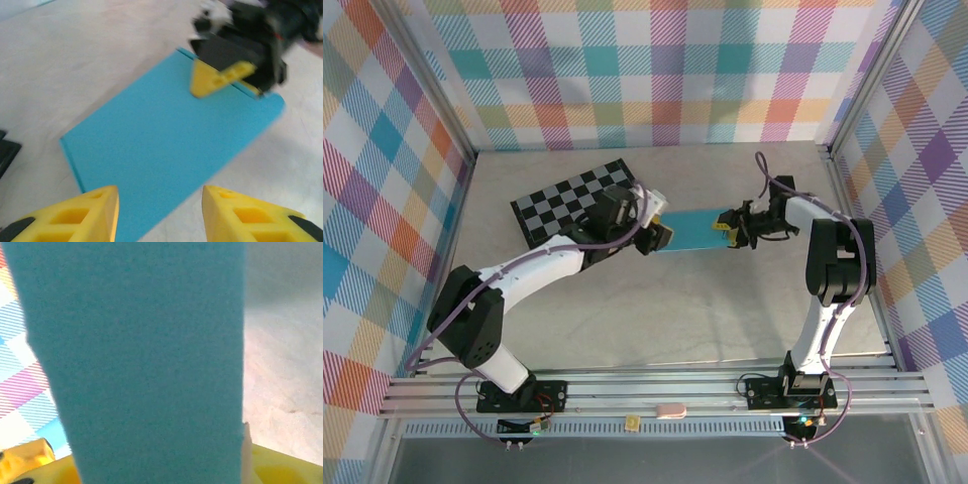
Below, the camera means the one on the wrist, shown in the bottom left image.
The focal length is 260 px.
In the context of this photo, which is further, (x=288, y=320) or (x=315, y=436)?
(x=315, y=436)

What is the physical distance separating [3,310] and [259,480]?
2.746ft

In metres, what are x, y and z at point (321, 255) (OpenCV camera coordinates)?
(0.062, -0.042, 0.095)

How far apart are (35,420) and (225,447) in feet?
2.80

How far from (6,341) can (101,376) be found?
82.3 centimetres

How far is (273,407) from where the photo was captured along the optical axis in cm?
19.9

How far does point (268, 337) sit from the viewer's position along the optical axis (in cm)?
15.3

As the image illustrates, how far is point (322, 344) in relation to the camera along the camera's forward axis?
0.396 feet

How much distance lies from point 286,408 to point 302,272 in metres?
0.11

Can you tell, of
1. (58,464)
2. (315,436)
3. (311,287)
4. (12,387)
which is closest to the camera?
(58,464)

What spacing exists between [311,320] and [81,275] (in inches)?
4.47

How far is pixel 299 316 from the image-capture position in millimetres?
122

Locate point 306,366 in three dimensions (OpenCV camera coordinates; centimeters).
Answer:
(8.0, 0.2, 13.9)

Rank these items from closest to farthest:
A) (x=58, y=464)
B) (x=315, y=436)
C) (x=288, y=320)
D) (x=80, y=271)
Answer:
(x=80, y=271) → (x=58, y=464) → (x=288, y=320) → (x=315, y=436)

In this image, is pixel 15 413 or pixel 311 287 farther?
pixel 15 413

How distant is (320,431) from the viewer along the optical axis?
164 mm

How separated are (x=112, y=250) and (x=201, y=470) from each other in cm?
4.5

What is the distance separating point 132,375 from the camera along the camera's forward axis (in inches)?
1.85

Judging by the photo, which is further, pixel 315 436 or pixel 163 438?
pixel 315 436

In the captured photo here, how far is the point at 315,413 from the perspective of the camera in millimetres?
158

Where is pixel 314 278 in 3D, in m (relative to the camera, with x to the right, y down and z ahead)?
(0.064, -0.035, 0.104)

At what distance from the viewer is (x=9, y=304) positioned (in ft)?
2.43

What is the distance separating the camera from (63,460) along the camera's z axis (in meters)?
0.07
